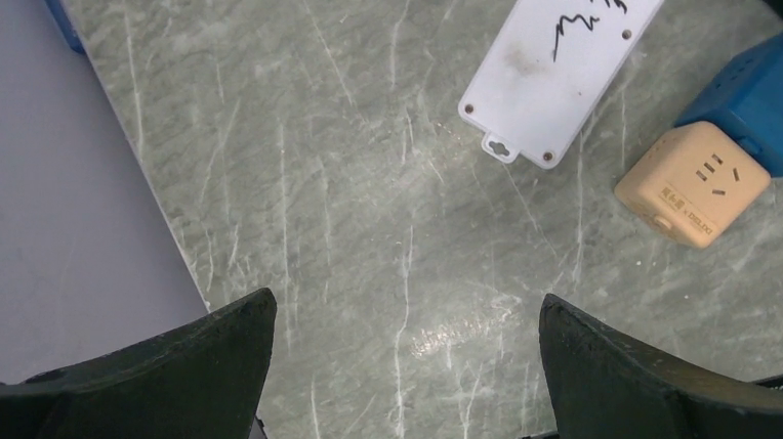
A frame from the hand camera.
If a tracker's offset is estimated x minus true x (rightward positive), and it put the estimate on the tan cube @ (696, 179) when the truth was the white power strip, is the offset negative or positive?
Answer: Positive
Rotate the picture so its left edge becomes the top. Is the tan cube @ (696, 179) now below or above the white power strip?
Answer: Below
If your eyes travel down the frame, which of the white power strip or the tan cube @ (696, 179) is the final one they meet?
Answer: The tan cube
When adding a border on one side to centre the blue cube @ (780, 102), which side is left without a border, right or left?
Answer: Left
